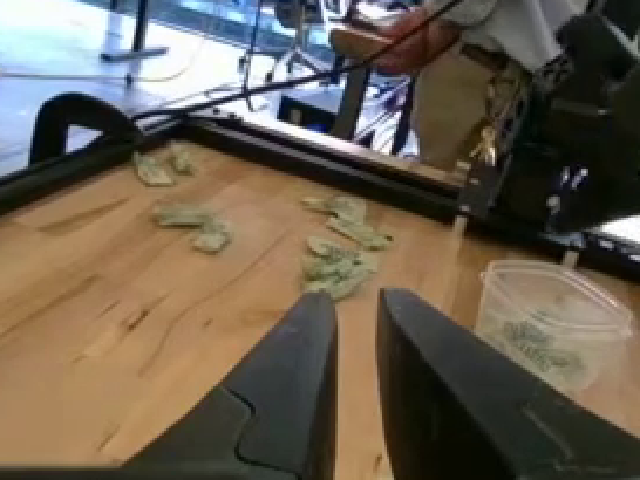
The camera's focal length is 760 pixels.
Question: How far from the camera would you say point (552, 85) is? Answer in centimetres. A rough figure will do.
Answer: 68 centimetres

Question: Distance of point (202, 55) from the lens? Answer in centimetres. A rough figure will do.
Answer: 411 centimetres

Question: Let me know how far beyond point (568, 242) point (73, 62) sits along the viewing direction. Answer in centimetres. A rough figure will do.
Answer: 326 centimetres

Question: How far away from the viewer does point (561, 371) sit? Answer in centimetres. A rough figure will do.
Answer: 50 centimetres

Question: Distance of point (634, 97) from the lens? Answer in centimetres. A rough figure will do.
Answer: 38 centimetres

